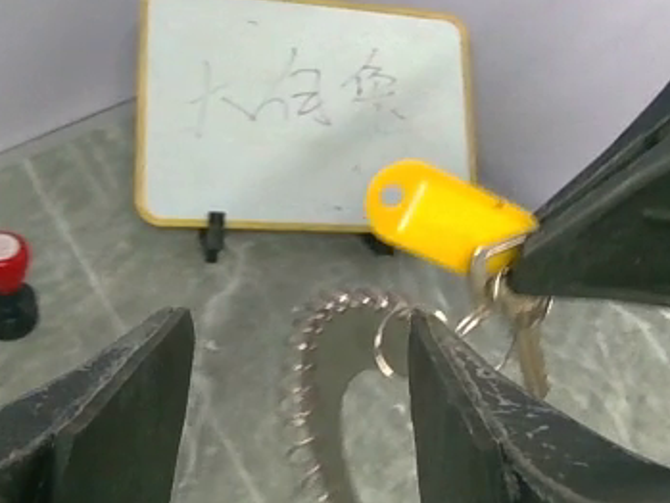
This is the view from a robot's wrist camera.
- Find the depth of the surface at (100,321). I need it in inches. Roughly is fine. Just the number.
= 22
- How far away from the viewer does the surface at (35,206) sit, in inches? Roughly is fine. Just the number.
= 24
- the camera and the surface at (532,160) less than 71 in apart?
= yes
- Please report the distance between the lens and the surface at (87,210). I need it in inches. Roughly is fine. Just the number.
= 25
